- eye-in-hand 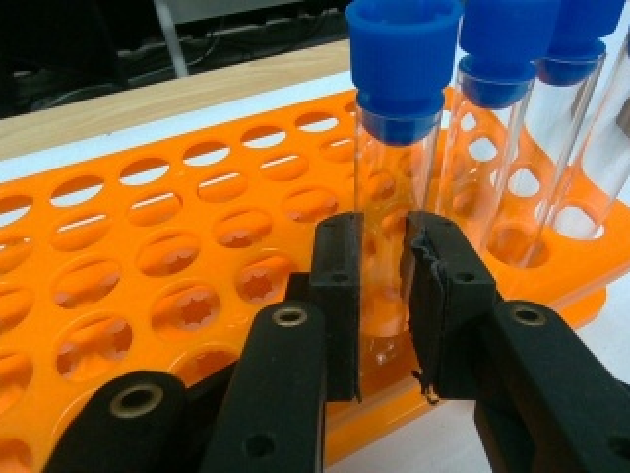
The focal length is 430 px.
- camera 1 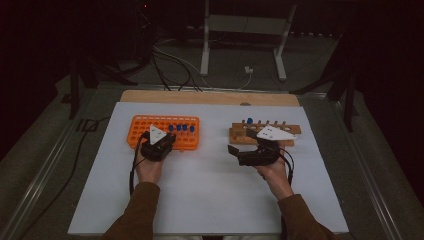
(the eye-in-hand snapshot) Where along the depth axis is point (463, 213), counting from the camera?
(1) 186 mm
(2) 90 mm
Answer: 2
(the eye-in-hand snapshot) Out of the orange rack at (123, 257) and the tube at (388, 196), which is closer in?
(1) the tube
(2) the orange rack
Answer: 1
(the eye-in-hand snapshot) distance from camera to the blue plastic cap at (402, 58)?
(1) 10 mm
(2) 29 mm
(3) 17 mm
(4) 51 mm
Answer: 4
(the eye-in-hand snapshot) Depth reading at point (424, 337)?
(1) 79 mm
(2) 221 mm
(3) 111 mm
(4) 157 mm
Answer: 1
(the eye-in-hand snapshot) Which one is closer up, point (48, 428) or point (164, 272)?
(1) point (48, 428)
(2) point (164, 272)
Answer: 1
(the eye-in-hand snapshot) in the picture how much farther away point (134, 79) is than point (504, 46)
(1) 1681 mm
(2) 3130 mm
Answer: 1
